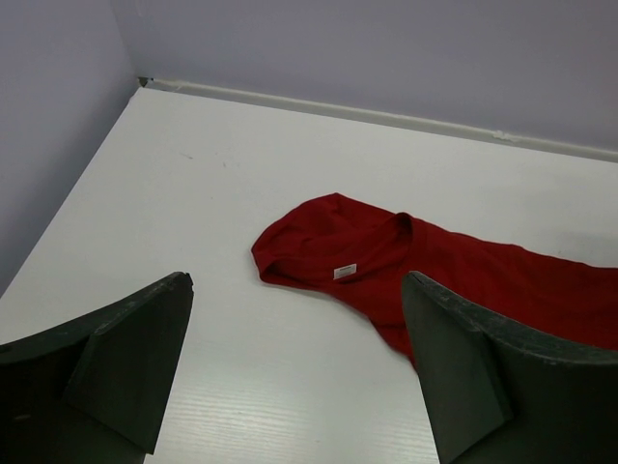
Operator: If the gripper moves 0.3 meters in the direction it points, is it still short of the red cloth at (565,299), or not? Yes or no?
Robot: no
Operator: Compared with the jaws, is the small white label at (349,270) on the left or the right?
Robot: right
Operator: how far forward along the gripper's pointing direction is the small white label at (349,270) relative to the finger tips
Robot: 15.1 centimeters
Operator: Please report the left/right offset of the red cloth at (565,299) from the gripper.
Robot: right 30.7 centimeters
